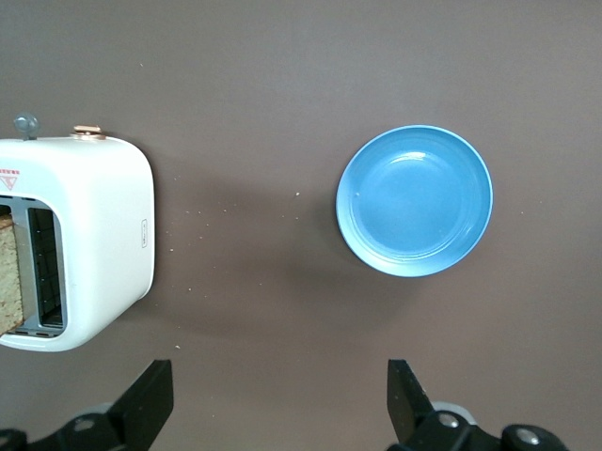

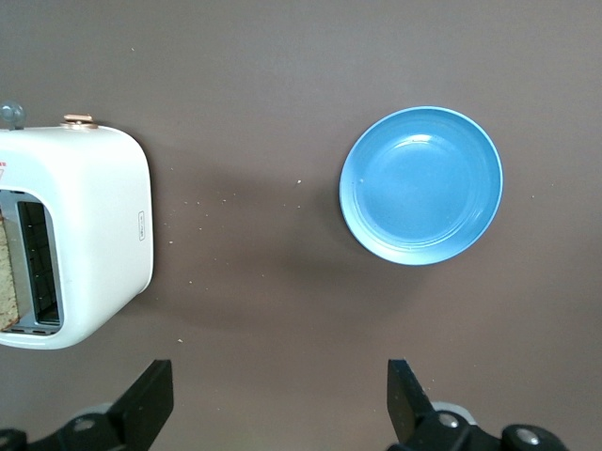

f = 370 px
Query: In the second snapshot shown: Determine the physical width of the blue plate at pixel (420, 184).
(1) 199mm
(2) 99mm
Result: 1
